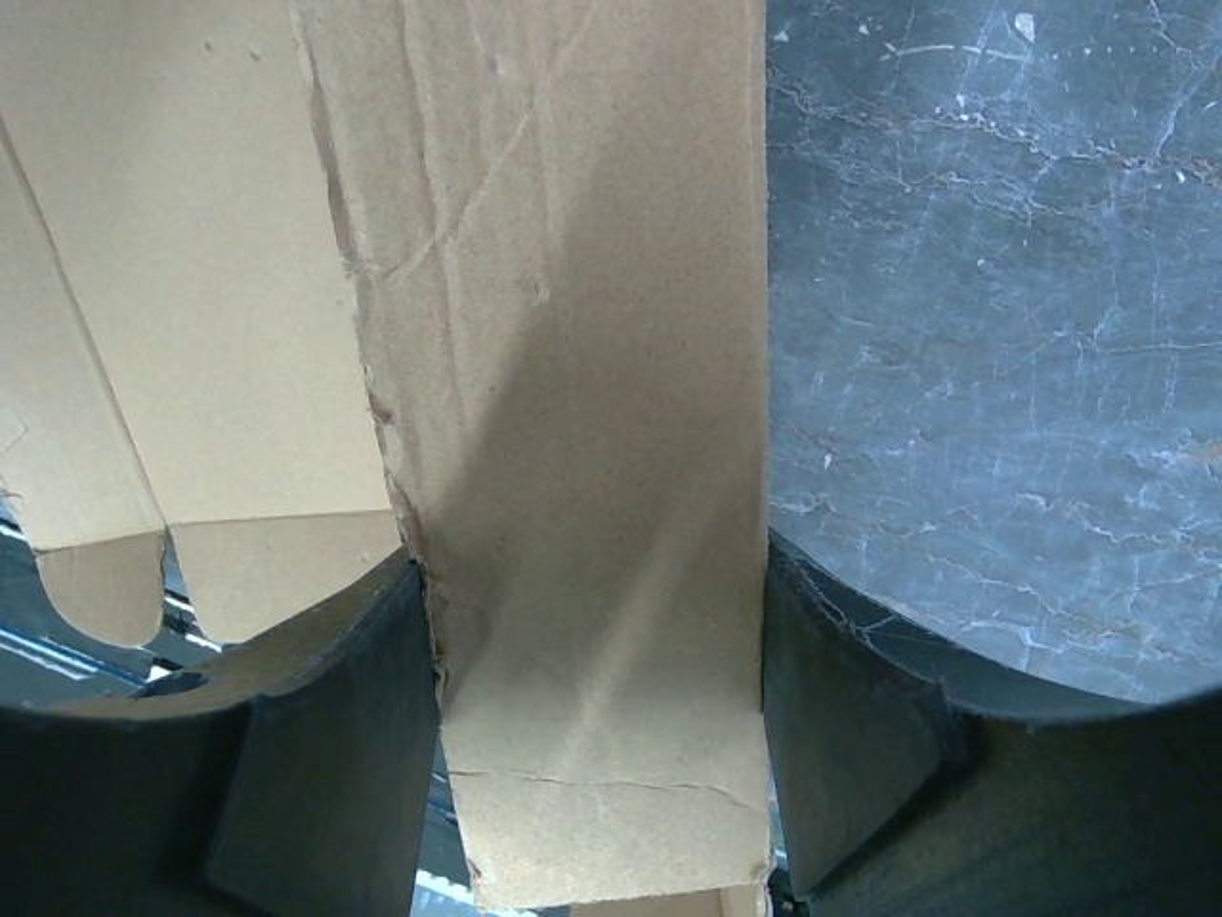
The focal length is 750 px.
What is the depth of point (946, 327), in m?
0.279
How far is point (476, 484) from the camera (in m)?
0.112
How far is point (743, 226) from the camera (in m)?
0.099
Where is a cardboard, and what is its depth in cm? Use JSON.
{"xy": [545, 167], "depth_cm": 9.5}
